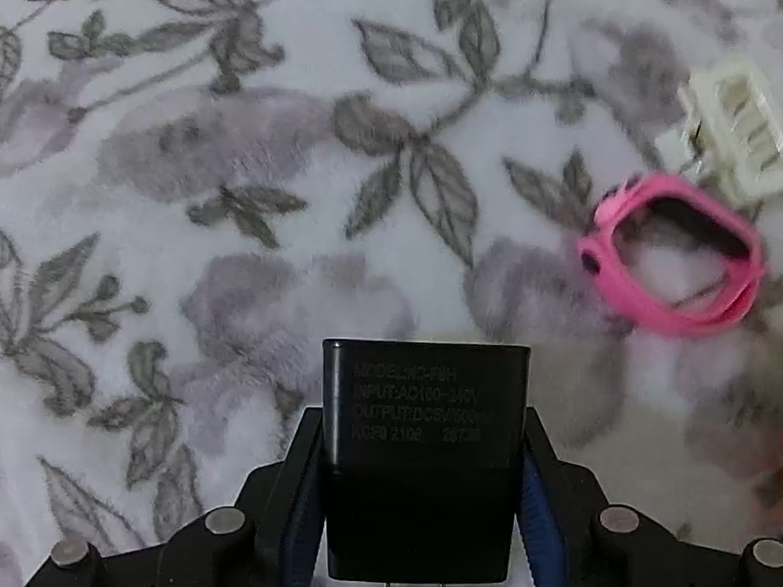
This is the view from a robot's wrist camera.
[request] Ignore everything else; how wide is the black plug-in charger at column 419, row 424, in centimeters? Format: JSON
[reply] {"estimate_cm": 3.9}
